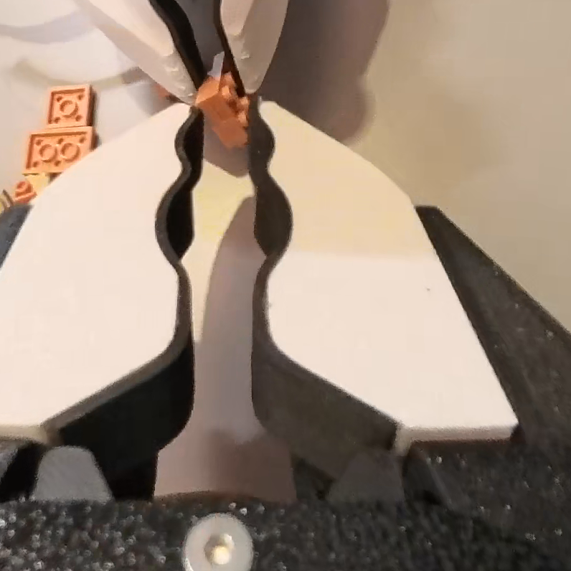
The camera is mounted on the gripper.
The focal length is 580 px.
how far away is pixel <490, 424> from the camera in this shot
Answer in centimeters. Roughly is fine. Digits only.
7

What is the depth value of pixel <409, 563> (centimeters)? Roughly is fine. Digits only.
6

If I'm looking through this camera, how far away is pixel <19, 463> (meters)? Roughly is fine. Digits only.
0.06

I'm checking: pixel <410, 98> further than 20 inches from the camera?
No.

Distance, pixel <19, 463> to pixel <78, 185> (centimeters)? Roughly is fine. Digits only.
5

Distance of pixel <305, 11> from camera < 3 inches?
No.

